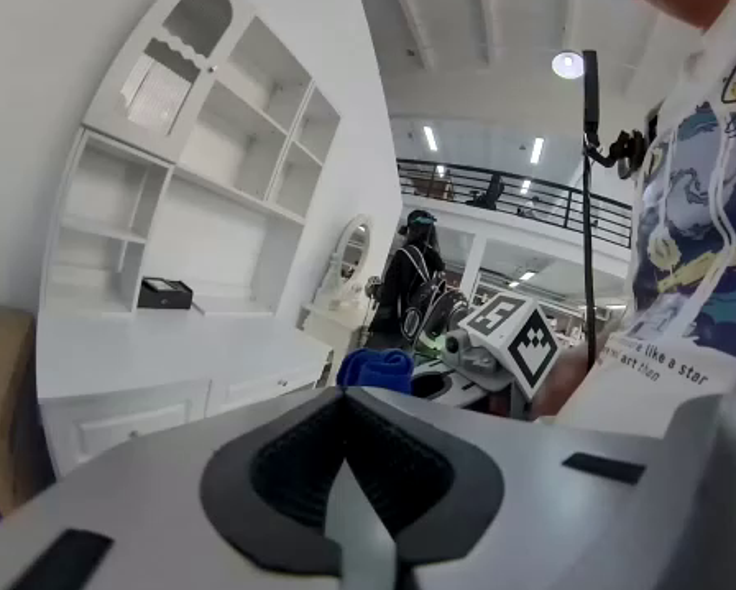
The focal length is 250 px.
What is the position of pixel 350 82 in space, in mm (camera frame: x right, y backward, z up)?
(-93, -1392, 1496)

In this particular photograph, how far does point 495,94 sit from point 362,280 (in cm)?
461.6

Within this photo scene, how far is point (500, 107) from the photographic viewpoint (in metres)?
3.737

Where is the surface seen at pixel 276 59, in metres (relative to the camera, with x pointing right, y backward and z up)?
(-0.372, -0.743, 0.998)

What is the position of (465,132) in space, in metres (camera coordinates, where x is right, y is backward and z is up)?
(2.157, -4.492, 3.397)

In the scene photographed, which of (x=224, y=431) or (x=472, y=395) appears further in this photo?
(x=472, y=395)

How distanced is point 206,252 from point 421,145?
17.379 ft

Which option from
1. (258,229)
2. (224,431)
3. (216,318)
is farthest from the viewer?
(258,229)

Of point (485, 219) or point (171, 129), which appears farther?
point (485, 219)

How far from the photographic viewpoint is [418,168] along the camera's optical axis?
4.878 m

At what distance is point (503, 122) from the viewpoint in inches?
151.18

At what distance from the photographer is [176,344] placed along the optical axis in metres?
0.616

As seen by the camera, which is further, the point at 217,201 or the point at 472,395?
the point at 217,201

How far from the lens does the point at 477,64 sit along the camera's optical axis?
350.2 centimetres

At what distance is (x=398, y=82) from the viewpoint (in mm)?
4098

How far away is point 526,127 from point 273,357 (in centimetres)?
558.4

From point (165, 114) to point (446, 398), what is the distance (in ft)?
2.923

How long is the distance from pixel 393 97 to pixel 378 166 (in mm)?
3606

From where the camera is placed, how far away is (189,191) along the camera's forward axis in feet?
2.676

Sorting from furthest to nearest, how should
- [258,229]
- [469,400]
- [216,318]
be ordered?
[258,229] → [216,318] → [469,400]

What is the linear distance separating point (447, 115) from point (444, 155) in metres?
0.882

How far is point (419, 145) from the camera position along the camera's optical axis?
4.853 metres

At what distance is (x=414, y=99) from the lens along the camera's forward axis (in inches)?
163.27
